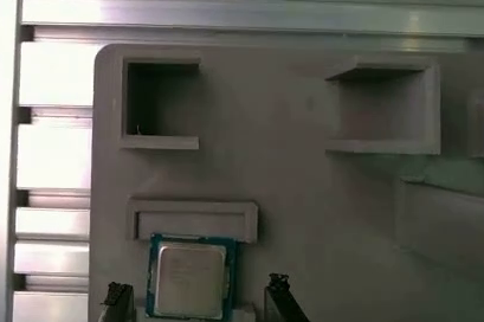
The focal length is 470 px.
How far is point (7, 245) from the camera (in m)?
0.23
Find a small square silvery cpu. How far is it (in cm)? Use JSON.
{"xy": [192, 270], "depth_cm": 20.3}
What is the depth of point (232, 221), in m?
0.21
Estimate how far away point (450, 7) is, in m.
0.23
